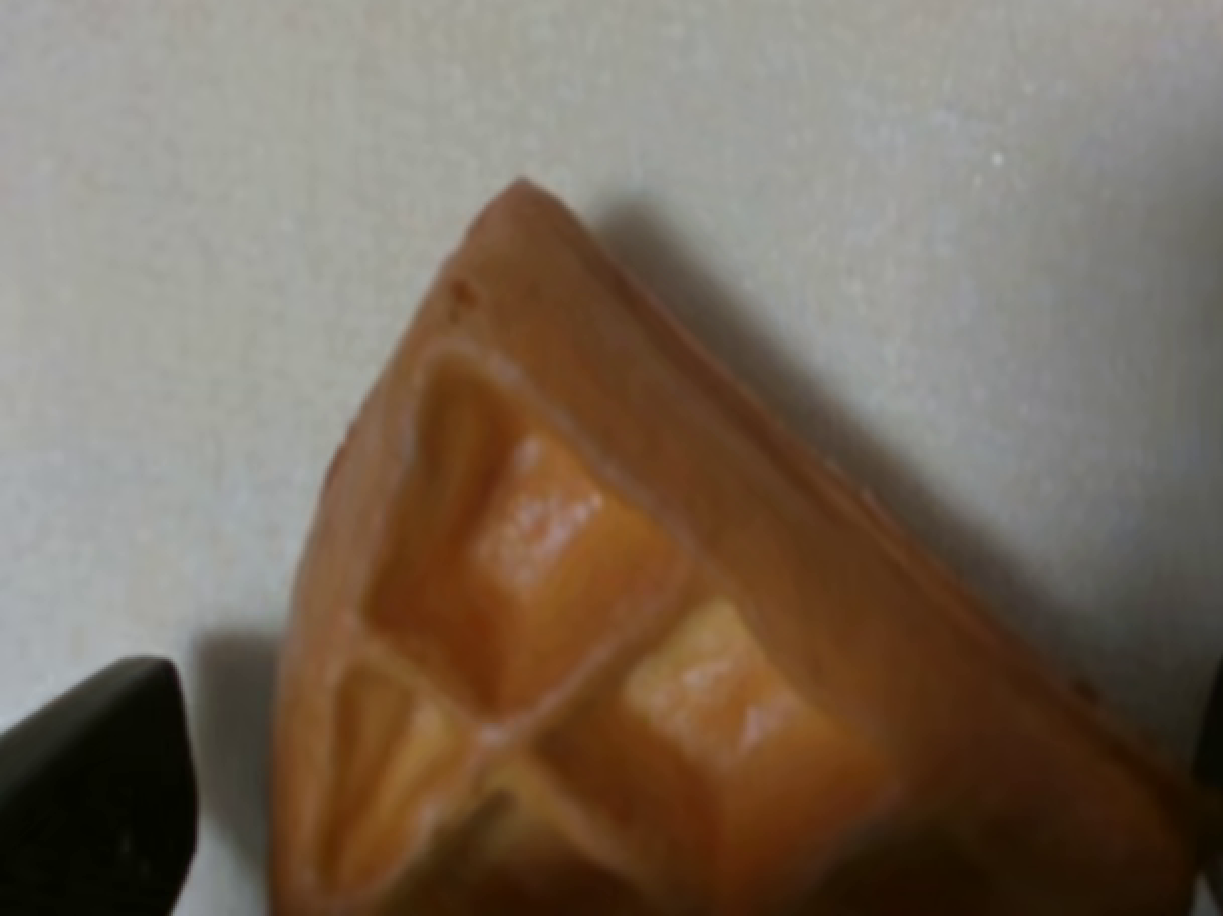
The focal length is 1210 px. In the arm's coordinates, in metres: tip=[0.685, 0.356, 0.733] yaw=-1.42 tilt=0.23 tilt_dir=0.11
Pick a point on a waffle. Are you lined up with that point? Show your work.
Waffle: at (617, 663)
Where the gripper would land: (688, 738)
Error right in the picture: about -0.006 m
Error up in the picture: about 0.019 m
Picture right, in the arm's axes = (cos(yaw), sin(yaw)) = (cos(-1.42), sin(-1.42)) = (0.150, -0.989)
Picture up, in the arm's axes = (-sin(yaw), cos(yaw)) = (0.989, 0.150)
Move = error right * picture right + error up * picture up = -0.006 * (0.150, -0.989) + 0.019 * (0.989, 0.150) = (0.018, 0.009) m
Goal = tip + move = (0.685, 0.356) + (0.018, 0.009) = (0.703, 0.365) m
Distance to move = sqrt(0.018^2 + 0.009^2) = 0.02012 m
Lined up (within 0.02 m)? 0.02012 >= 0.02, so no
